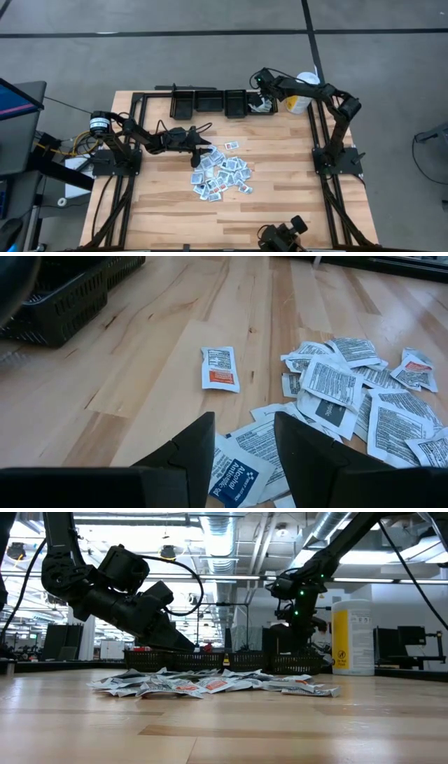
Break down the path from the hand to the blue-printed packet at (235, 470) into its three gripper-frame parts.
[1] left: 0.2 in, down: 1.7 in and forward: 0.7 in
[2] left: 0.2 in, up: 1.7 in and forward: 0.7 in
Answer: [1]
